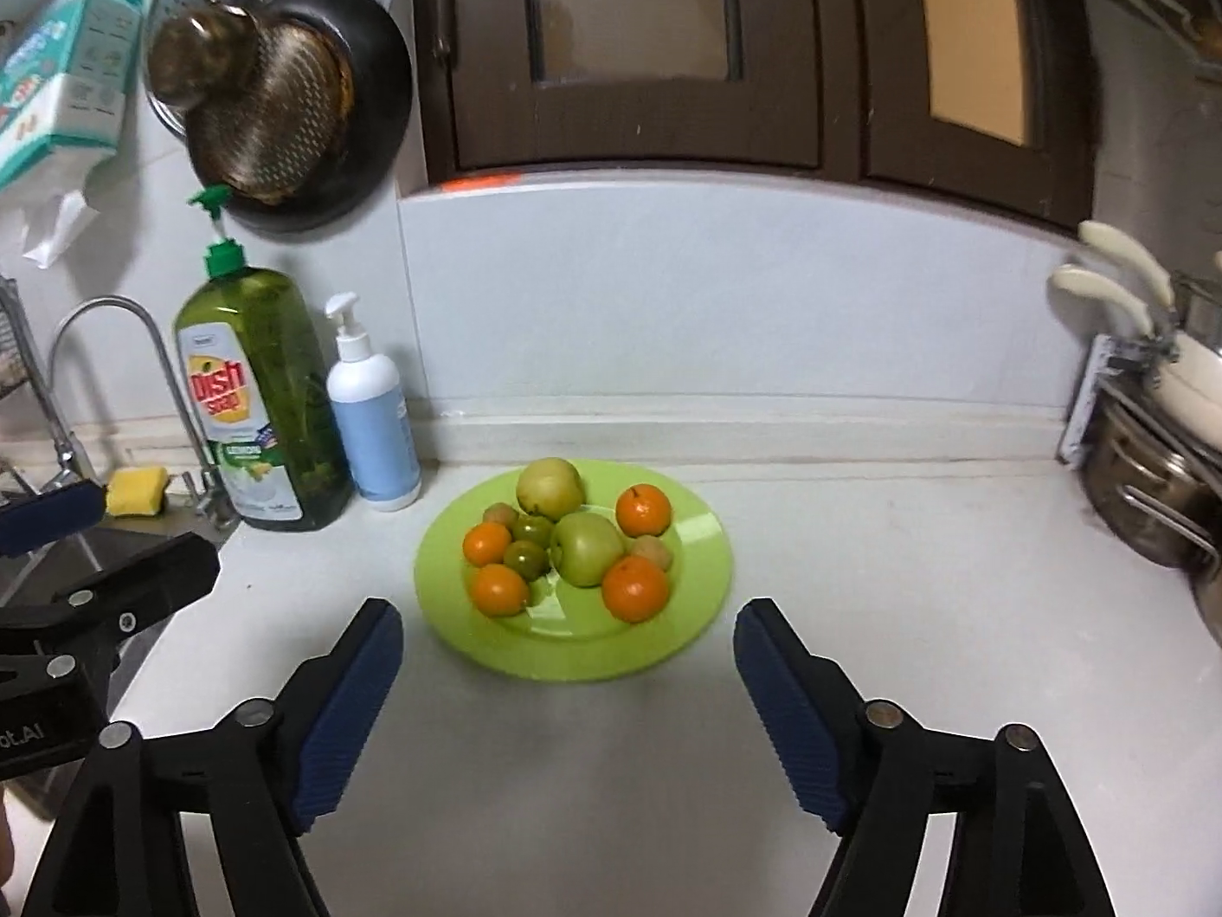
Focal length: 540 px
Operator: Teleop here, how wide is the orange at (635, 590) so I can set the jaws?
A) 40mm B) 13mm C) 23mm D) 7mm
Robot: A)
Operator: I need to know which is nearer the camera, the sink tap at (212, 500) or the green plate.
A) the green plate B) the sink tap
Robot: A)
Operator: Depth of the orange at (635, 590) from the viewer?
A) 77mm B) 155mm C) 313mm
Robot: C)
